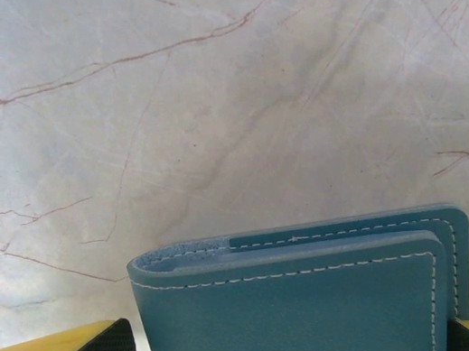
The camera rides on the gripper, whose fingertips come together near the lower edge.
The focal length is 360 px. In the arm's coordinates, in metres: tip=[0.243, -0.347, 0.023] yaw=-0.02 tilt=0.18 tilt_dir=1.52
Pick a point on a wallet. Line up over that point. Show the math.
Wallet: pixel (316, 321)
Where the gripper would land: (287, 340)
Offset right in the picture ≈ 0.007 m
Offset up in the picture ≈ 0.013 m
Picture right, in the arm's axes = (cos(yaw), sin(yaw)) = (cos(-0.02), sin(-0.02)) = (1.000, -0.020)
Picture up, in the arm's axes = (-sin(yaw), cos(yaw)) = (0.020, 1.000)
Move = offset right × picture right + offset up × picture up = 0.007 × (1.000, -0.020) + 0.013 × (0.020, 1.000) = (0.007, 0.013) m
New position = tip + move = (0.243, -0.347) + (0.007, 0.013) = (0.250, -0.334) m
Length of the move = √(0.007² + 0.013²) = 0.015 m
Lined up already (within 0.02 m)? 0.015 < 0.02, so yes
